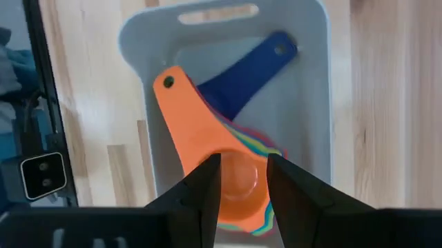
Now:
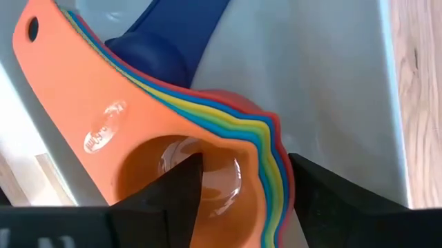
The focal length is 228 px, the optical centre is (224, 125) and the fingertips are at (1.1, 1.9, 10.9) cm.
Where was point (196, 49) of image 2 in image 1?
[242, 102]
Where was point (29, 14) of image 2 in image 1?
[168, 74]
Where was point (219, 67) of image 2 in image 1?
[253, 115]
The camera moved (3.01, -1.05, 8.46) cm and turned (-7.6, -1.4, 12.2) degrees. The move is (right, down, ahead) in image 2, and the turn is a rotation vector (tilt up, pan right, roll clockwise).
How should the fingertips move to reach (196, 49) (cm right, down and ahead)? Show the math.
In image 1: (242, 102)
Lens distortion: small
With the camera's turn undone = (242, 102) rotated by (7.6, 1.4, -12.2) degrees = (239, 67)
Shift in x = 239 - 196 = 43 px
Pixels from centre = 239 - 224 = 15 px
Depth = (focal length · move right - pixels from centre · move ahead) / shift = (228 · 3.01 - 15 · 8.46) / 43 = (686.28 - 126.9) / 43 = 559.38 / 43 = 13.0 cm
Right of the camera = (x - centre x) · depth / focal length = (196 - 224) · 13.0 / 228 = -1.6 cm
Down from the camera = (y - centre y) · depth / focal length = (49 - 125) · 13.0 / 228 = -4.3 cm
From the fingertips = (right, down, depth) - fingertips = (-1.6, -4.3, 13.0) - (1.1, 1.9, 10.9) = (-2.7, -6.2, 2.1) cm
Would closing now pinch that exact spot? no
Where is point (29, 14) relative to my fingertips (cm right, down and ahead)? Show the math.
In image 1: (168, 74)
Lens distortion: small
With the camera's turn undone = (168, 74) rotated by (7.6, 1.4, -12.2) degrees = (159, 55)
Shift in x = 159 - 29 = 130 px
Pixels from centre = 159 - 224 = -65 px
Depth = (focal length · move right - pixels from centre · move ahead) / shift = (228 · 3.01 - (-65) · 8.46) / 130 = (686.28 - (-549.9)) / 130 = 1236.18 / 130 = 9.5 cm
Right of the camera ≈ -8.3 cm
Down from the camera ≈ -4.8 cm
From the fingertips = (right, down, depth) - fingertips = (-8.3, -4.8, 9.5) - (1.1, 1.9, 10.9) = (-9.4, -6.7, -1.4) cm
Would closing now pinch that exact spot? no
